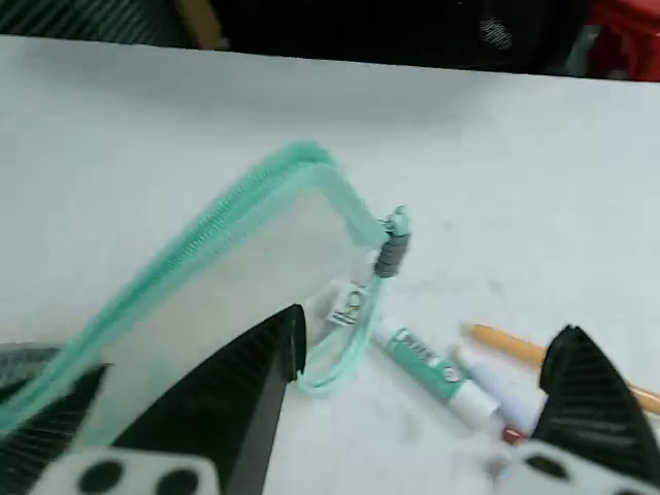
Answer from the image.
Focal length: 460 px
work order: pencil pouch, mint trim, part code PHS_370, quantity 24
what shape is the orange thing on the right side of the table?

long, thin and stick-like

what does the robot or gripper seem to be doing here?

it seems to be handling a zip pouch and some stationery on a table, maybe packing or unpacking it.

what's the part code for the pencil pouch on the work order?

the part code is PHS_370.

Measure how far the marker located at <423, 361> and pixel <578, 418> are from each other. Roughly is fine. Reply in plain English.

Looks like 8 in.

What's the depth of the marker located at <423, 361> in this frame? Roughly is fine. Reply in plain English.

Looks like 11 in.

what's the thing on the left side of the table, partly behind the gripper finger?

it's a see-through pouch with a mint green zipper edge.

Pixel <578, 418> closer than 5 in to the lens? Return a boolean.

True

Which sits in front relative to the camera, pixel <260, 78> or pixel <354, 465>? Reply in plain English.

Pixel <354, 465>, by the look of it.

